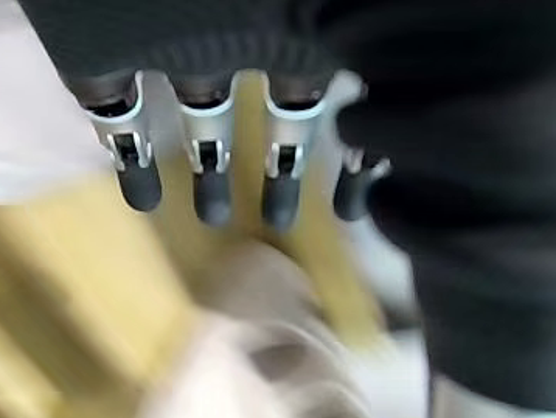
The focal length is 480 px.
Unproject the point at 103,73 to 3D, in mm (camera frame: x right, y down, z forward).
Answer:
(-30, -23, 90)

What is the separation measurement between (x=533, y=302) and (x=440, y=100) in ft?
0.07

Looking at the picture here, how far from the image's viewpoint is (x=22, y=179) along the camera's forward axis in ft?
0.90

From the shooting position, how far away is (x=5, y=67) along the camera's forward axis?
282mm

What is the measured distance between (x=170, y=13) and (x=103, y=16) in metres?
0.01

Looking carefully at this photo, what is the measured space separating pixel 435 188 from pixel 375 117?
1.1 cm

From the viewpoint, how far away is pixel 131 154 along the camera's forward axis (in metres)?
0.16

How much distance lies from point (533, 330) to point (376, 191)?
2.6cm

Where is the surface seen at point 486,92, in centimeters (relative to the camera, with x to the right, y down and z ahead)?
(1.8, -1.0, 4.5)

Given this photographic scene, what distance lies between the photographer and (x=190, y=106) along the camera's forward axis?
150 mm

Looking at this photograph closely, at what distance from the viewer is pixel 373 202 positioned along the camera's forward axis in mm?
63

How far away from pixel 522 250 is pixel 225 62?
0.06 metres

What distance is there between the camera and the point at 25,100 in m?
0.28

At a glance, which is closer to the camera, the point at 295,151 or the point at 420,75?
the point at 420,75

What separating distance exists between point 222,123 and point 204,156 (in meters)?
0.02

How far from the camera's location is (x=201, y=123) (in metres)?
0.16

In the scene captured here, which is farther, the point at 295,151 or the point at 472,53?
the point at 295,151

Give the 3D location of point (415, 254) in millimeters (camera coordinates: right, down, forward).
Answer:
(15, 5, 53)

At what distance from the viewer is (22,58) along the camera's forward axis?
290mm

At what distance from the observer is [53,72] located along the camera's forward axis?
303mm

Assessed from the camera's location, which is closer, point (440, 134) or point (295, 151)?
point (440, 134)
